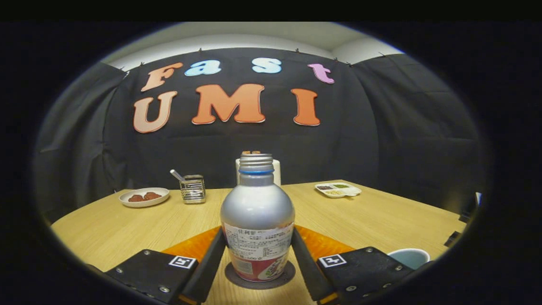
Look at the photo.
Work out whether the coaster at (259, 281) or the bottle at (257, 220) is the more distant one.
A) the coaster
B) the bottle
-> A
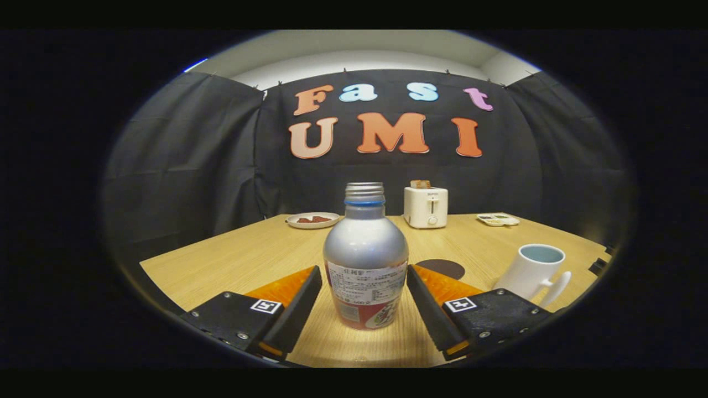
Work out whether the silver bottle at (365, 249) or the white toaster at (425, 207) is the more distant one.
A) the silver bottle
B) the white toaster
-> B
